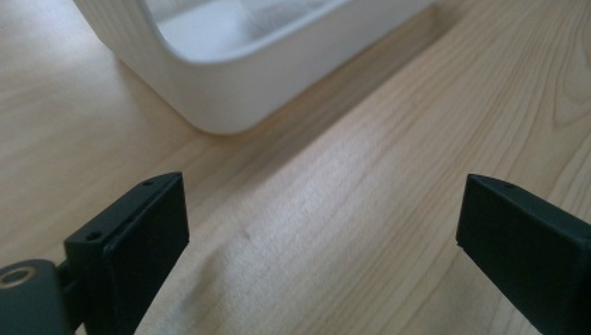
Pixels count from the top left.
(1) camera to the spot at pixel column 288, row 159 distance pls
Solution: 14.6 cm
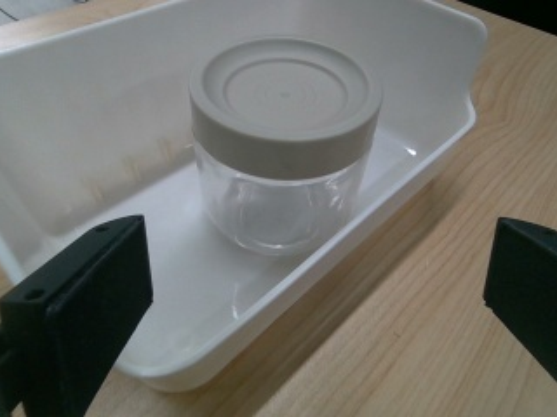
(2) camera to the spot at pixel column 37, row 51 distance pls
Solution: 16.5 cm
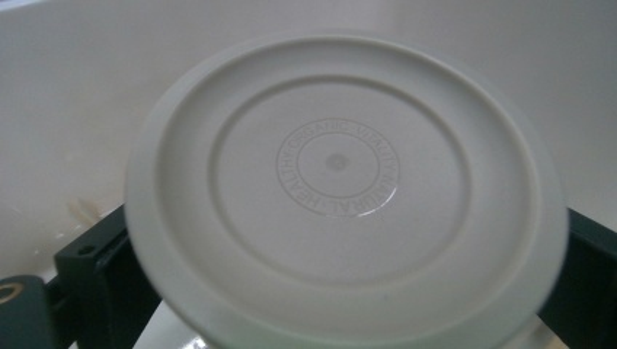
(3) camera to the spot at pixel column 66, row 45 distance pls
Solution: 9.9 cm
